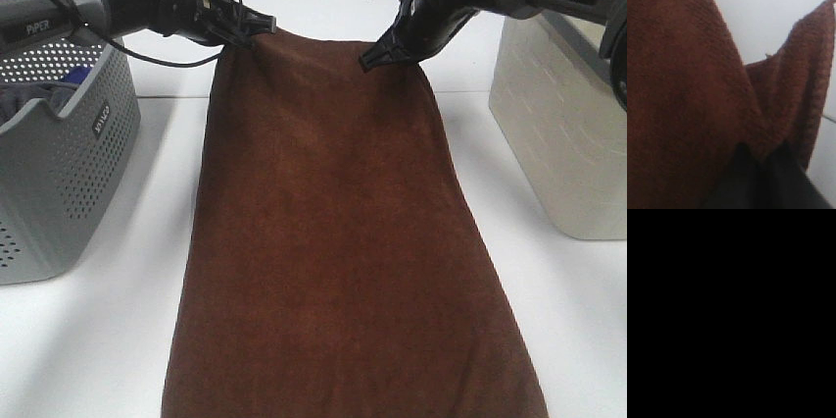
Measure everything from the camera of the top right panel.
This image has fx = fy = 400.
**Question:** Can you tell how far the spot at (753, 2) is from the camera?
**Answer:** I'd estimate 268 mm.

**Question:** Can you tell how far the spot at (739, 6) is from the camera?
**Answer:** I'd estimate 264 mm.

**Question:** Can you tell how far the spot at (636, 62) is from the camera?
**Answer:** I'd estimate 150 mm.

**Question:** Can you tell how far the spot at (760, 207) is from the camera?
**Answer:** I'd estimate 112 mm.

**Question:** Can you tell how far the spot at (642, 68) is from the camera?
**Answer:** I'd estimate 149 mm.

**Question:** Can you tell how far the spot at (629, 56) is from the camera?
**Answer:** I'd estimate 150 mm.

